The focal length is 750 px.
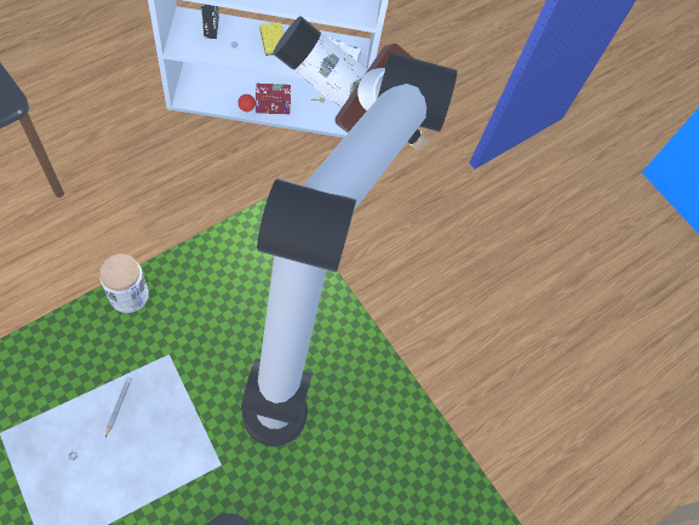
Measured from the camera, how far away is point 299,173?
2517 mm

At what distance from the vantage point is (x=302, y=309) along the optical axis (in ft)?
3.162

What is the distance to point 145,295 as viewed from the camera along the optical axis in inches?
55.22

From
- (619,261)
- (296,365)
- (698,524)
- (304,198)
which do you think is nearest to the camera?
(304,198)

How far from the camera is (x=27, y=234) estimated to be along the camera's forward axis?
2.317 metres

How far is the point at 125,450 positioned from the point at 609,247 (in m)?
1.801

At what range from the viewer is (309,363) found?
141.2 cm

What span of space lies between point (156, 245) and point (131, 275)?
1.057 metres

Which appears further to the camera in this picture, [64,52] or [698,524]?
[64,52]

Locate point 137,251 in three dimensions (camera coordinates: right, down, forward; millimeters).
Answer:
(-656, -34, 2334)

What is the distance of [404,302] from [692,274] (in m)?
0.999

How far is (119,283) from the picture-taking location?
1311 millimetres

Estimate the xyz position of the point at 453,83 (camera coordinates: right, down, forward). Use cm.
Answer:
(13.9, -23.9, 100.0)

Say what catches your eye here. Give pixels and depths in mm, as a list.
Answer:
- jar (124,283): 1312 mm

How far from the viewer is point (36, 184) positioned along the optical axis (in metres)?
2.391

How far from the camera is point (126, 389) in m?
1.345

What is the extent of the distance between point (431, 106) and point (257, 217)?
2.016 feet

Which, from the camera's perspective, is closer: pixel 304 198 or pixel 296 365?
pixel 304 198
